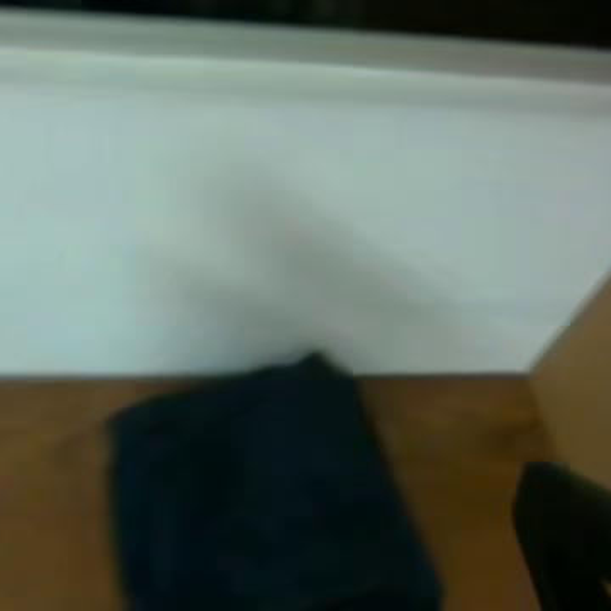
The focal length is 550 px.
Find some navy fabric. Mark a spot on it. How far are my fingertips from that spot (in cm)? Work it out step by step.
Where the fingertips would meet: at (238, 505), depth: about 9.5 cm
Navy fabric: at (262, 520), depth: about 48.0 cm
Forward = object depth - fingertip depth = 48.0 - 9.5 = 38.5 cm
Right of the fingertips: about 2.0 cm
Down from the fingertips: about 15.5 cm
Total distance = sqrt(forward^2 + right^2 + down^2) = sqrt(38.5^2 + 2.0^2 + 15.5^2) = 41.6 cm
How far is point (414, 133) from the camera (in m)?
0.415
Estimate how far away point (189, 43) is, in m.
0.358
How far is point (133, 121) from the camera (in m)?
0.390
